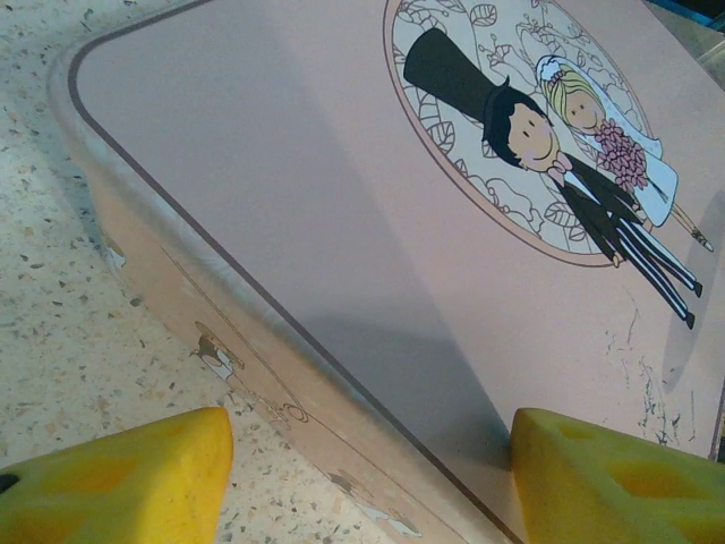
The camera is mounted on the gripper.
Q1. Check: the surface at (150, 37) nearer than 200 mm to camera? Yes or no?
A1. yes

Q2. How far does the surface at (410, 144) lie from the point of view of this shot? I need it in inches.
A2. 4.6 in

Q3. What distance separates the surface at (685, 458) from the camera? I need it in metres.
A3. 0.068 m

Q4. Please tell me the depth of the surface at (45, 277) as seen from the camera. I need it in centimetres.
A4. 14.3 cm

